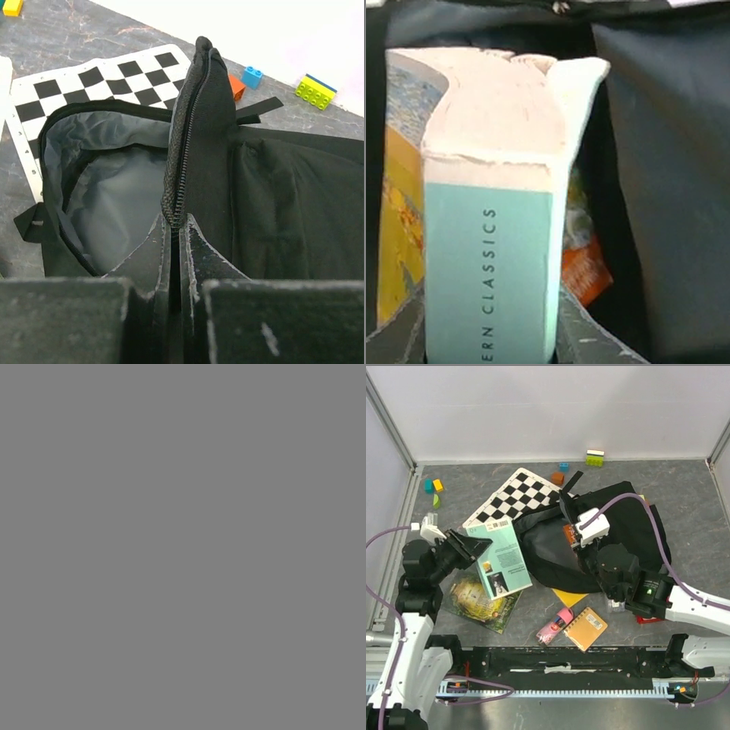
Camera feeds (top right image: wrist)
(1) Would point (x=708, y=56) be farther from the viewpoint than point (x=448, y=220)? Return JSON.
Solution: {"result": true}
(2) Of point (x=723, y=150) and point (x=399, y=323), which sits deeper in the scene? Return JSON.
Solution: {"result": "point (x=723, y=150)"}
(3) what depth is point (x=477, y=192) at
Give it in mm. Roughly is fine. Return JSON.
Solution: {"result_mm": 84}
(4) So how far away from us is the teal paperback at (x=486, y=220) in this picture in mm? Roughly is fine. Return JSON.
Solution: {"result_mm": 86}
